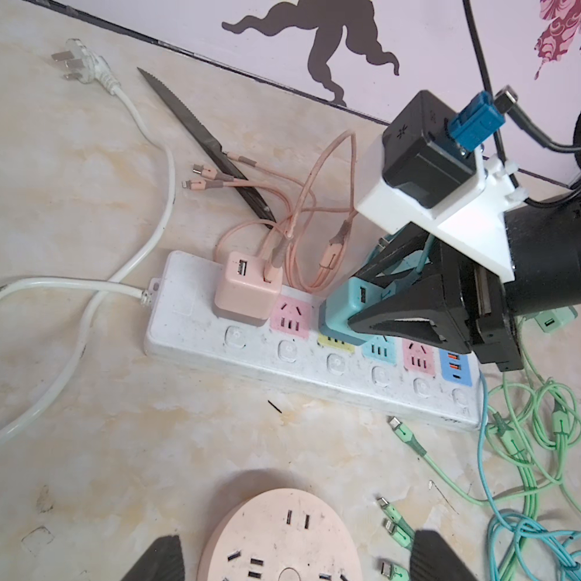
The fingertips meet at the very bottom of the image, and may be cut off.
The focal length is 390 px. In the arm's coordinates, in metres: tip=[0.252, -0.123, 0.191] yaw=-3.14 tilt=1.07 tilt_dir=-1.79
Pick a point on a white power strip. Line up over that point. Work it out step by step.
White power strip: pixel (414, 381)
Going straight down, the gripper lands at: (182, 580)
Offset right in the image ~ 0.174 m
Offset up in the image ~ 0.141 m
Image right, in the arm's axes = (cos(yaw), sin(yaw)) = (cos(-3.14), sin(-3.14)) = (-1.000, -0.002)
Image up, in the arm's axes = (-sin(yaw), cos(yaw)) = (0.002, -1.000)
Move = offset right * image right + offset up * image up = 0.174 * (-1.000, -0.002) + 0.141 * (0.002, -1.000) = (-0.174, -0.141) m
Goal = tip + move = (0.252, -0.123) + (-0.174, -0.141) = (0.078, -0.264) m
Length of the move = sqrt((-0.174)**2 + (-0.141)**2) = 0.224 m
Lined up before the move (within 0.02 m)? 0.224 >= 0.02, so no
